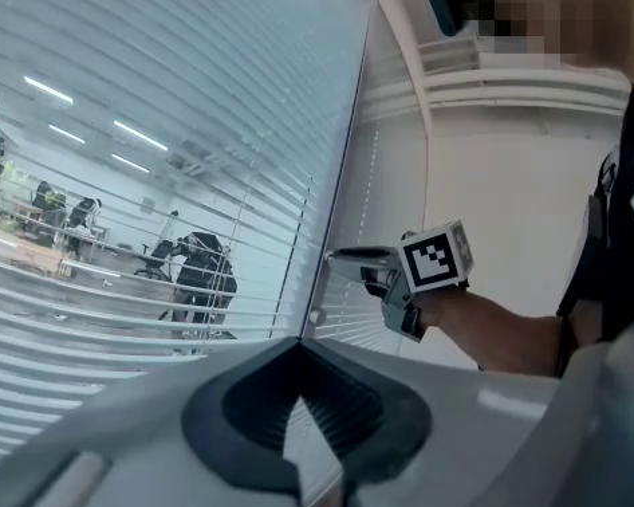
Q1. Give me the depth of pixel 455,111. I need it in inches.
A1. 56.3 in

Q2. What distance is there between pixel 168,268 and pixel 385,130? I need it in inches.
A2. 28.9 in

Q3. Along the viewing direction, how far away is pixel 268,124? I need it in inches.
A3. 9.7 in

Q4. Estimate depth: pixel 177,103. I need it in inches.
A4. 5.7 in

Q5. What distance is there between pixel 452,120 and pixel 177,103? I need it in inches.
A5. 83.7 in

